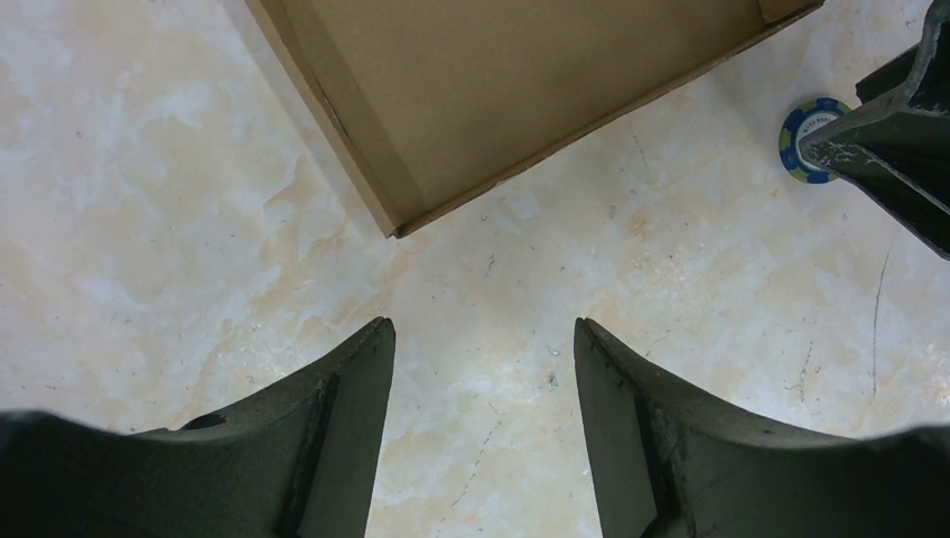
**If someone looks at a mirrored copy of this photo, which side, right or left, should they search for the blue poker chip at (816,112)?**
left

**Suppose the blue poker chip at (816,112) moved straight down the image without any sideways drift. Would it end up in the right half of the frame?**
yes

